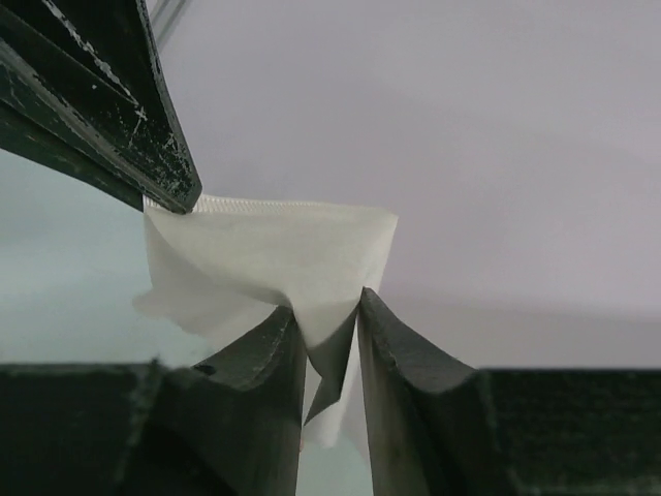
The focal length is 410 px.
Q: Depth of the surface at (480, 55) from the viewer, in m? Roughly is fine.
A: 0.55 m
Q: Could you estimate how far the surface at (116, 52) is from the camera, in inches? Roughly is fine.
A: 5 in
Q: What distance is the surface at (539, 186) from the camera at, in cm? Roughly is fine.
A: 55 cm
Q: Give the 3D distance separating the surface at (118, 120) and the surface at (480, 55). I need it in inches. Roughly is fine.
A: 22 in
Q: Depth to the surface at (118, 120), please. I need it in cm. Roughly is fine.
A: 12 cm
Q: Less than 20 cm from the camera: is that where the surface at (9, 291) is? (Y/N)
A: N
